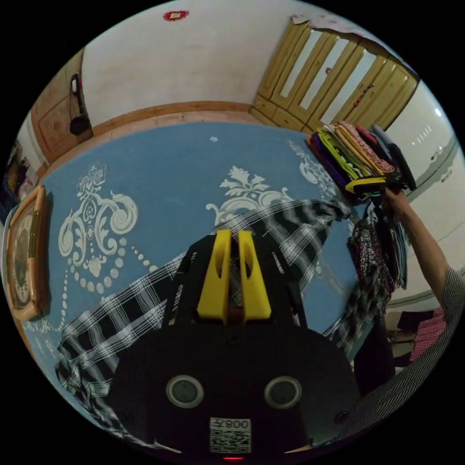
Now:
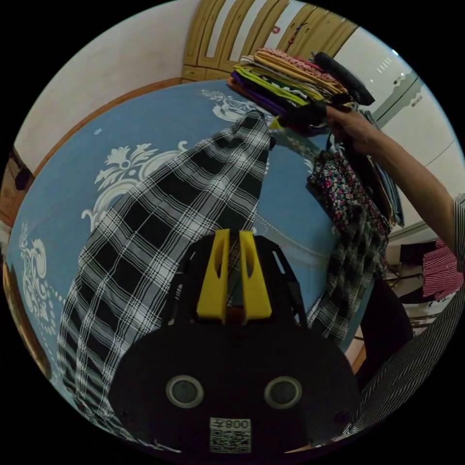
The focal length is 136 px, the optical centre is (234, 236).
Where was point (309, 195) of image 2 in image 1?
[347, 251]
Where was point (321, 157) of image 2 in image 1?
[359, 225]
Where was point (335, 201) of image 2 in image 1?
[362, 258]
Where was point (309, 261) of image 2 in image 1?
[340, 292]
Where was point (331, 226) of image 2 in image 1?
[355, 274]
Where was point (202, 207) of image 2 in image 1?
[296, 239]
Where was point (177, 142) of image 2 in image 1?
[281, 187]
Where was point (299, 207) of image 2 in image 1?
[340, 256]
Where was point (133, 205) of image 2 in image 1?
[257, 220]
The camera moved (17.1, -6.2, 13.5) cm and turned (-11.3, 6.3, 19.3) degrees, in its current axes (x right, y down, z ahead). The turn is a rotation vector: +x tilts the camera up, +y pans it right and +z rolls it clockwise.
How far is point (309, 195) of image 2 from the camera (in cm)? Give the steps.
Same point in image 1: (347, 251)
Lens distortion: too large to triangulate
Depth by eye ≈ 30.9 cm
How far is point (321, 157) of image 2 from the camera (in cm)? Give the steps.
Same point in image 1: (359, 225)
Lens distortion: too large to triangulate
Depth by eye ≈ 35.3 cm
